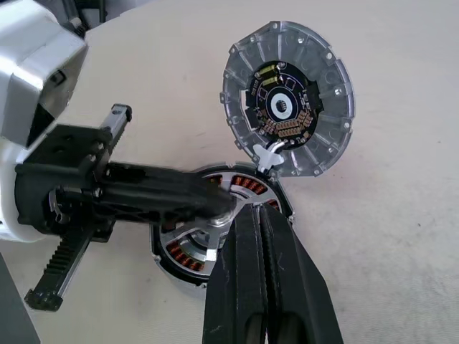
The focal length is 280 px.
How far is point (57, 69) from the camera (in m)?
0.096
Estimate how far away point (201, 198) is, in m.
0.140
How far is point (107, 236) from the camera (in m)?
0.153
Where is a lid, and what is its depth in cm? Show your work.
Location: (287, 97)
Opposite edges: (287, 21), (287, 175)
Size in pixels = 175 - 21 = 154 px
Real size ≈ 8.7 cm
Depth = focal length * real size / size in pixels = 280 * 8.7 / 154 = 15.8 cm
